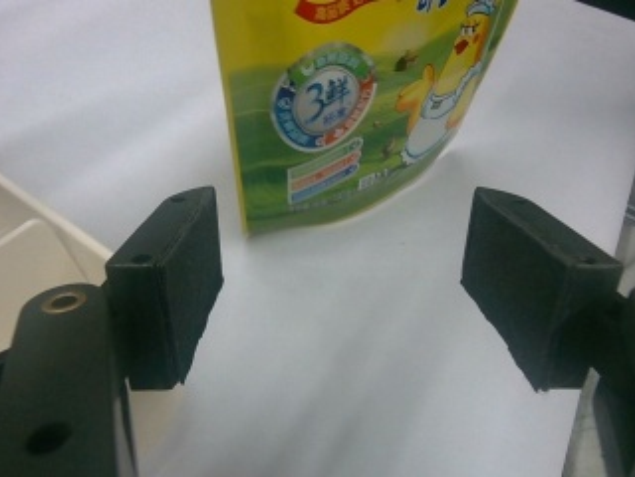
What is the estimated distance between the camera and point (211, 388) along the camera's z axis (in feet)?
0.543

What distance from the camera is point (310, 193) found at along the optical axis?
0.639 ft

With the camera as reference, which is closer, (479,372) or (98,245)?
(98,245)

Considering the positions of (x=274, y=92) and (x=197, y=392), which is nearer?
(x=274, y=92)

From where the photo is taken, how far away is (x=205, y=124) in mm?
263

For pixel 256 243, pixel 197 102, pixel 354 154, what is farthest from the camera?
pixel 197 102

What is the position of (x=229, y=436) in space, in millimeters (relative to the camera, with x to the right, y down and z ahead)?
(-32, 72, 155)

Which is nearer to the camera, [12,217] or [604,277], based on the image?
[604,277]

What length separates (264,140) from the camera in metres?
0.159

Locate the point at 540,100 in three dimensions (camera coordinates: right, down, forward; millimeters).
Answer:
(164, -101, 313)

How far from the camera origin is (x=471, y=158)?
0.873 feet

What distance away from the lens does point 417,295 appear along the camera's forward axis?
0.201 metres

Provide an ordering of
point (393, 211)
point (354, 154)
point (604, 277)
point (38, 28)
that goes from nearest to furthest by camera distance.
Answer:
1. point (604, 277)
2. point (354, 154)
3. point (393, 211)
4. point (38, 28)

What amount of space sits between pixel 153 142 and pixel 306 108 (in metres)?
0.133

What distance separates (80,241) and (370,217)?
0.138 metres

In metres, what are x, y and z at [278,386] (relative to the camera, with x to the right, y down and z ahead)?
(-0.015, 0.058, 0.168)

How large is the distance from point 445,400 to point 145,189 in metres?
0.176

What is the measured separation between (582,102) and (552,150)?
0.240 ft

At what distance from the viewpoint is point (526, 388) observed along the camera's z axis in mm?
177

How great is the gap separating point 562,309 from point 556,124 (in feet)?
0.893

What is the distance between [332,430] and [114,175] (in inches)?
6.71

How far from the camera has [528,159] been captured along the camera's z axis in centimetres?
27.0

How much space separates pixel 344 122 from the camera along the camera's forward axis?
0.552ft
